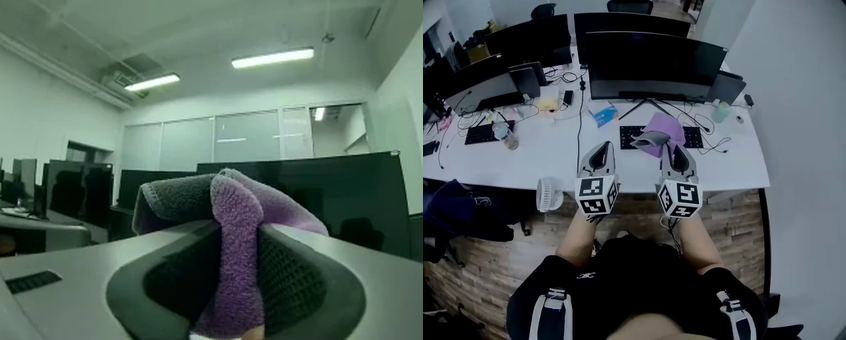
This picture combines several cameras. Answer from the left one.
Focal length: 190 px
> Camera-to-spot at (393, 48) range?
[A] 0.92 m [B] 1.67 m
[B] 1.67 m
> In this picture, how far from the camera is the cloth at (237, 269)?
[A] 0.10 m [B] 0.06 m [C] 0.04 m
[A] 0.10 m
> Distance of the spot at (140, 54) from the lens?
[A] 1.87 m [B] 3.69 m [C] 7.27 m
[B] 3.69 m
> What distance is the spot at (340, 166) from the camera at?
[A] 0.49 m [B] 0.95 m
[A] 0.49 m
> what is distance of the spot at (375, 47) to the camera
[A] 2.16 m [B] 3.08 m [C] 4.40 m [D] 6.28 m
[A] 2.16 m
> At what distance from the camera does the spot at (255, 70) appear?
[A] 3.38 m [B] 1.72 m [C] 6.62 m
[A] 3.38 m
